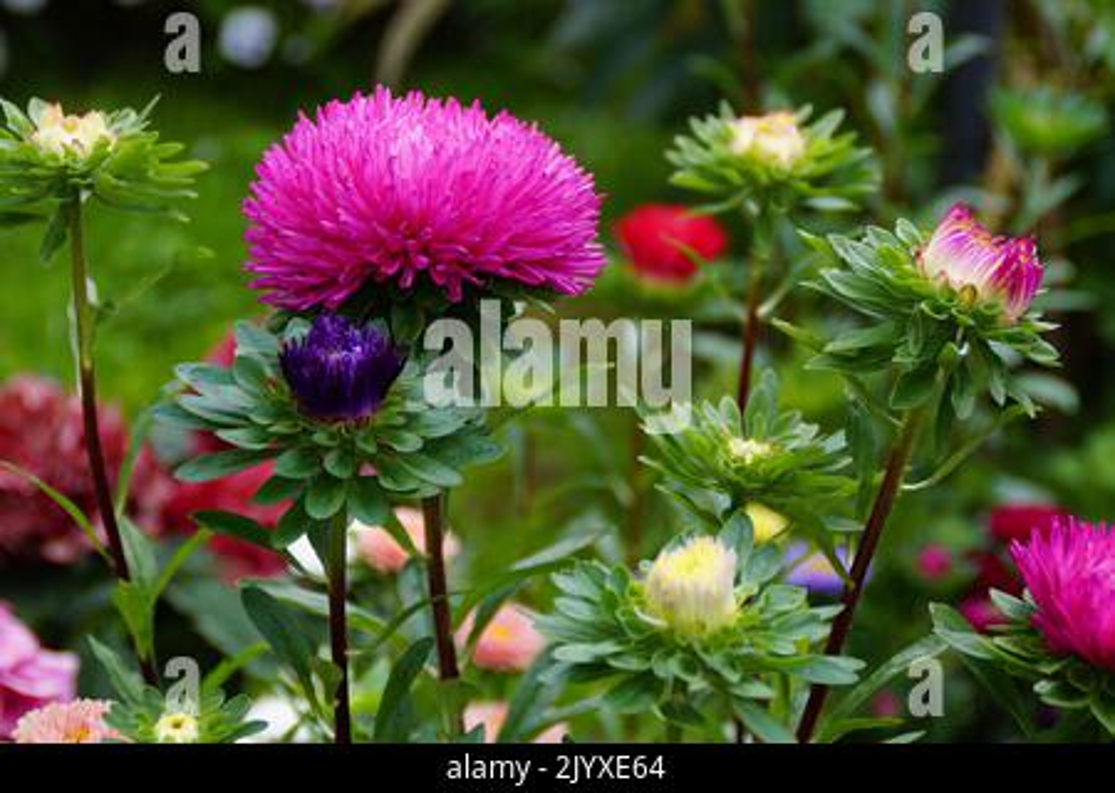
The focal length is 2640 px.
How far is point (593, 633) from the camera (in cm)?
63.7
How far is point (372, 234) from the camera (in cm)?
64.1
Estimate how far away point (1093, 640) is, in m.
0.64
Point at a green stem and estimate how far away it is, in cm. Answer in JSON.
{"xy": [90, 410], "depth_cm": 71.6}
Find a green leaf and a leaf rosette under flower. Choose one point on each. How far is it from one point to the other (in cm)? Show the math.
Green leaf: at (875, 685), depth ≈ 69.4 cm
Leaf rosette under flower: at (323, 442), depth ≈ 63.8 cm
Difference across the image ≈ 15.5 cm
Depth difference = 69.4 − 63.8 = 5.6 cm
Total distance = √(difference across the image² + depth difference²) = √(15.5² + 5.6²) = 16.5 cm
